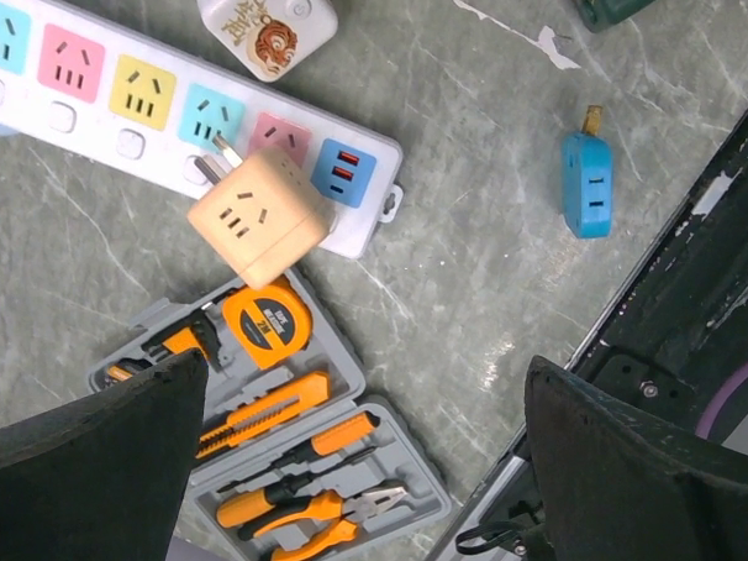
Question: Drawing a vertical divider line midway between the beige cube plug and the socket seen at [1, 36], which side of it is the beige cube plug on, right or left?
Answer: right

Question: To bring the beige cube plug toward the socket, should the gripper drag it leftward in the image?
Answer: yes

